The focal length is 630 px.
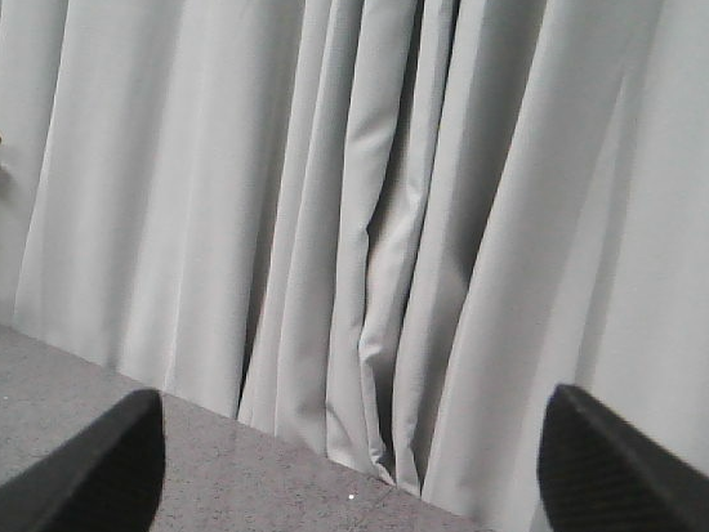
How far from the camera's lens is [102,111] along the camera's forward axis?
2.571 ft

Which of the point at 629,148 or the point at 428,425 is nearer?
the point at 629,148

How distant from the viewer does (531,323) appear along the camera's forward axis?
1.958 feet

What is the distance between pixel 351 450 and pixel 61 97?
1.837 feet

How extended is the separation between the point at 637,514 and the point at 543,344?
1.773 feet

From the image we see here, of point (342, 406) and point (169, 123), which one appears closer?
point (342, 406)

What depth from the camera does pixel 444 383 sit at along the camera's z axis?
2.040 feet

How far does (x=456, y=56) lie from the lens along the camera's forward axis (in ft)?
1.90

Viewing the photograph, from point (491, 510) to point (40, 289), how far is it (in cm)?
63.7

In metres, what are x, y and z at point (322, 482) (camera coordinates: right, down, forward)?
(-0.031, 0.216, 0.636)

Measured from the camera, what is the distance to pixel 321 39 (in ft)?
2.08

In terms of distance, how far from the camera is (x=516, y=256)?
1.896ft

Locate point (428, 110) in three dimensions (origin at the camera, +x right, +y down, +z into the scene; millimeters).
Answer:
(70, -147, 591)

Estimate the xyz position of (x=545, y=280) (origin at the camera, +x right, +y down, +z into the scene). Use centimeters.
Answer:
(17.9, 1.3, 59.0)

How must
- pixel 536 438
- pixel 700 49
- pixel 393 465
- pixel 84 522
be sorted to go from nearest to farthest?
pixel 84 522 < pixel 700 49 < pixel 536 438 < pixel 393 465

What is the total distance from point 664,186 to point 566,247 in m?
0.10

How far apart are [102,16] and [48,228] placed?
279 millimetres

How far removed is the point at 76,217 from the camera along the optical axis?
817mm

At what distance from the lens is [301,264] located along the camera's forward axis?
2.156 feet

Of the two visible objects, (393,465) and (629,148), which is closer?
(629,148)

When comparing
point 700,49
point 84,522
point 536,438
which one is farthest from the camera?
point 536,438

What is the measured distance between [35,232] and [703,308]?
0.78 m

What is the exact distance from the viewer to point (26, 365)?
0.79 m
